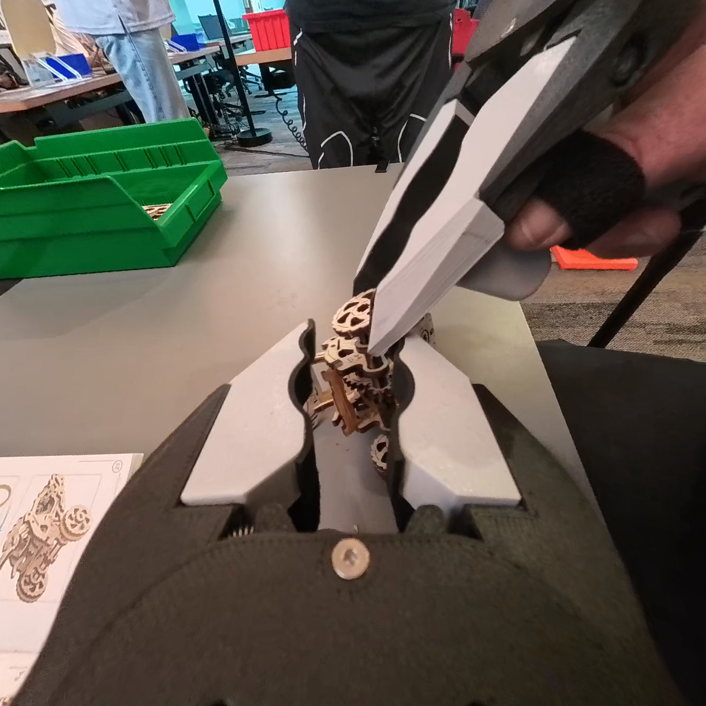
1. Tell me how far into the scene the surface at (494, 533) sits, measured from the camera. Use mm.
56
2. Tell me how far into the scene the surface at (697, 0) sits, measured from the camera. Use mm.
61
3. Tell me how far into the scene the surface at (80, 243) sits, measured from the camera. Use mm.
326
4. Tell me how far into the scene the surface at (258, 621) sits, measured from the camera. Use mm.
42
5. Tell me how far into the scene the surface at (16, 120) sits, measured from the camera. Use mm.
1533
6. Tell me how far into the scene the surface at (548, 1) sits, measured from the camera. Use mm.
81
